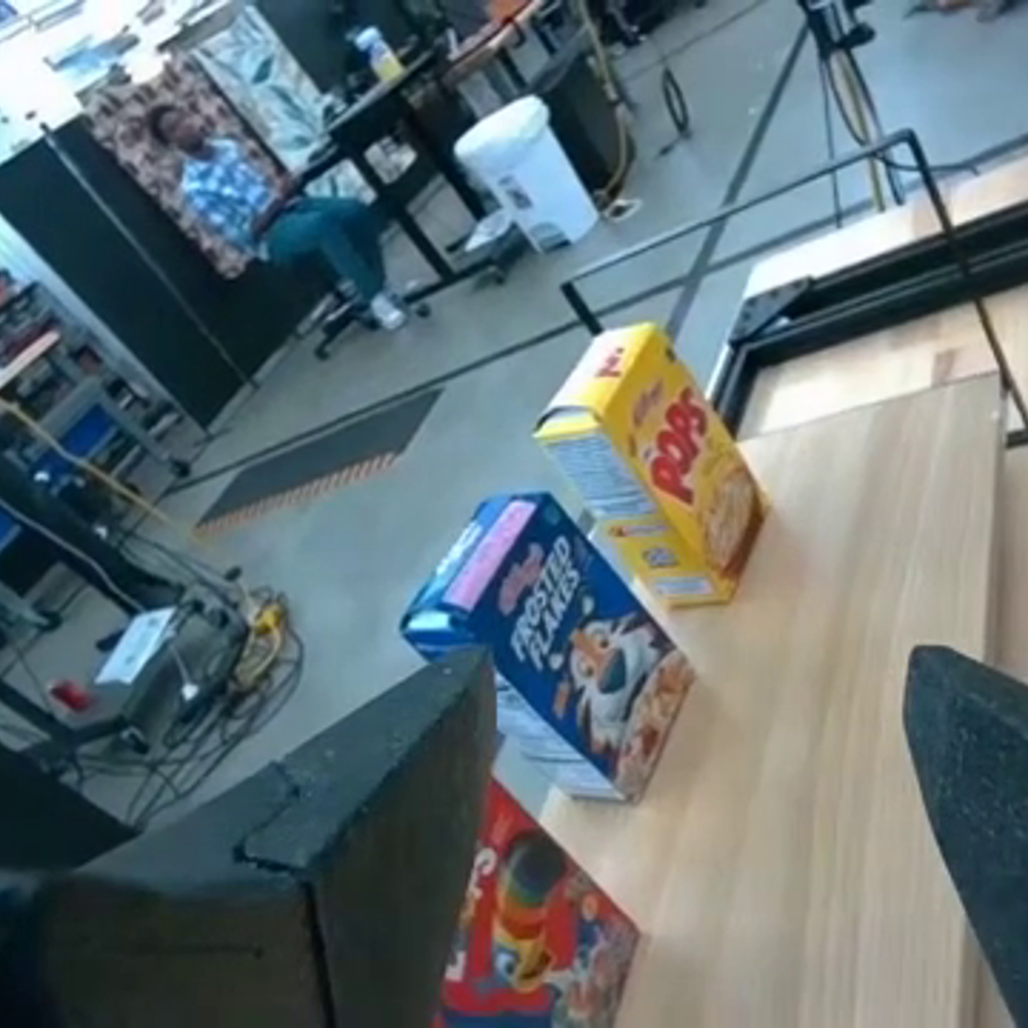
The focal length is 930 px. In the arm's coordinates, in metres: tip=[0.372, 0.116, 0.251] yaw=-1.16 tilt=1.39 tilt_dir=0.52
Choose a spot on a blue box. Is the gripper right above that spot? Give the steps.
Blue box: at (526, 598)
Spot straight below the gripper: below the image
Error right in the image ≈ -0.115 m
Error up in the image ≈ 0.207 m
Image right, in the arm's axes = (cos(yaw), sin(yaw)) = (cos(-1.16), sin(-1.16)) = (0.399, -0.917)
Image up, in the arm's axes = (-sin(yaw), cos(yaw)) = (0.917, 0.399)
Move = error right × image right + error up × image up = -0.115 × (0.399, -0.917) + 0.207 × (0.917, 0.399) = (0.144, 0.188) m
New position = tip + move = (0.372, 0.116) + (0.144, 0.188) = (0.516, 0.304) m
Length of the move = √(0.144² + 0.188²) = 0.237 m
Lined up (within 0.02 m)? 0.237 ≥ 0.02, so no
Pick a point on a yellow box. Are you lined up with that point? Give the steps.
Yellow box: at (632, 432)
Spot straight below the gripper: below the image
Error right in the image ≈ -0.062 m
Error up in the image ≈ 0.286 m
Image right, in the arm's axes = (cos(yaw), sin(yaw)) = (cos(-1.16), sin(-1.16)) = (0.399, -0.917)
Image up, in the arm's axes = (-sin(yaw), cos(yaw)) = (0.917, 0.399)
Move = error right × image right + error up × image up = -0.062 × (0.399, -0.917) + 0.286 × (0.917, 0.399) = (0.238, 0.171) m
New position = tip + move = (0.372, 0.116) + (0.238, 0.171) = (0.610, 0.287) m
Length of the move = √(0.238² + 0.171²) = 0.293 m
Lined up (within 0.02 m)? 0.293 ≥ 0.02, so no
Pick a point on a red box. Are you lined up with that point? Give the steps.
Red box: at (543, 946)
Spot straight below the gripper: below the image
Error right in the image ≈ -0.137 m
Error up in the image ≈ 0.099 m
Image right, in the arm's axes = (cos(yaw), sin(yaw)) = (cos(-1.16), sin(-1.16)) = (0.399, -0.917)
Image up, in the arm's axes = (-sin(yaw), cos(yaw)) = (0.917, 0.399)
Move = error right × image right + error up × image up = -0.137 × (0.399, -0.917) + 0.099 × (0.917, 0.399) = (0.036, 0.165) m
New position = tip + move = (0.372, 0.116) + (0.036, 0.165) = (0.408, 0.281) m
Length of the move = √(0.036² + 0.165²) = 0.169 m
Lined up (within 0.02 m)? 0.169 ≥ 0.02, so no
